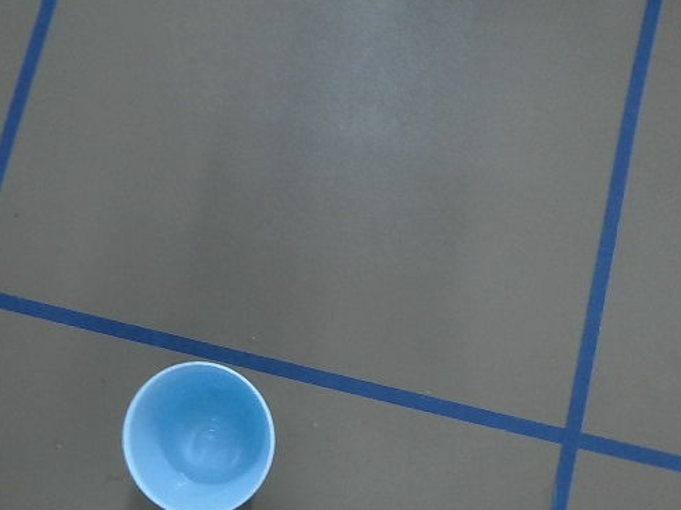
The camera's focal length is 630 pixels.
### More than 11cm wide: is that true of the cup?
No

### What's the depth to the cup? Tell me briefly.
Somewhere near 38.8cm.

